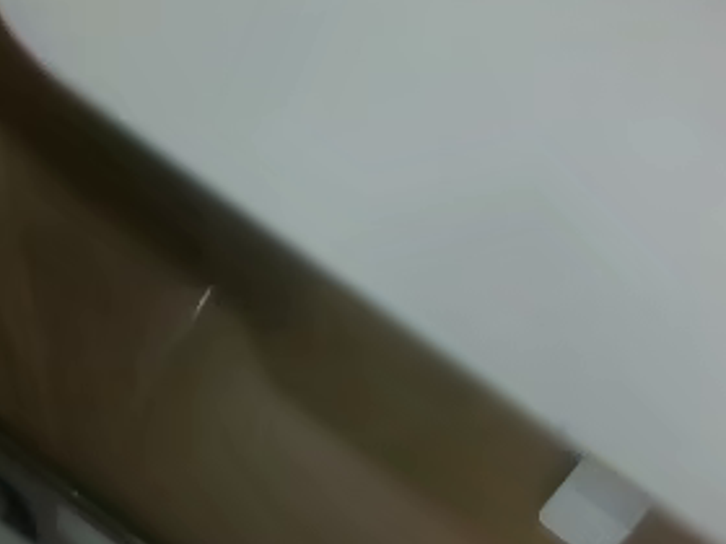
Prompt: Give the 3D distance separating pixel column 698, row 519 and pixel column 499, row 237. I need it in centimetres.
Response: 8.0 centimeters

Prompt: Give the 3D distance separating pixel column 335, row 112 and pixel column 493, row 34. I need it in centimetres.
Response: 4.1 centimeters

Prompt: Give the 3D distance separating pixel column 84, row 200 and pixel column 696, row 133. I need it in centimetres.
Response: 83.3 centimeters

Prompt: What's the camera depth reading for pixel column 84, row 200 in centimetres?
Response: 116.5 centimeters

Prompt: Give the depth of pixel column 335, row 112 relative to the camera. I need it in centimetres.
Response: 37.8 centimeters

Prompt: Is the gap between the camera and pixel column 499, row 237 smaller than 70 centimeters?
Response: Yes

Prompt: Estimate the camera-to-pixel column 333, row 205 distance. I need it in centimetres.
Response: 37.6 centimeters

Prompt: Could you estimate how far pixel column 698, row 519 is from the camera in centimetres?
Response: 37.3 centimeters

